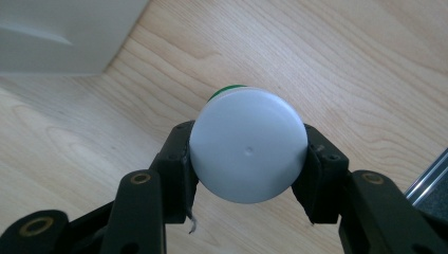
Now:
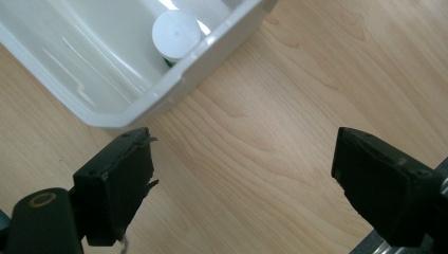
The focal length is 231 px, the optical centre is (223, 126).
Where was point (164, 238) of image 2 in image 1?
hidden
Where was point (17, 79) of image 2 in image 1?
out of view
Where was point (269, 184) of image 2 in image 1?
hidden
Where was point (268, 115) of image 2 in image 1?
[251, 46]
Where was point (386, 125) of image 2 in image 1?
[433, 26]
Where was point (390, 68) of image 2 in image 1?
out of view
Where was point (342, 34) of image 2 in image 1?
out of view
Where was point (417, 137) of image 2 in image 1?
out of view
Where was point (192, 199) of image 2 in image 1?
hidden
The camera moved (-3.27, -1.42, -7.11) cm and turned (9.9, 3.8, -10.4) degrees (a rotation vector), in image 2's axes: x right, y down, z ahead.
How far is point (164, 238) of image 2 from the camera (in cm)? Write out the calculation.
Same point in image 1: hidden, so can't triangulate
Depth ≈ 24.9 cm
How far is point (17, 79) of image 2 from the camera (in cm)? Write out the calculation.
Same point in image 1: out of view, so can't triangulate
Depth ≈ 23.6 cm
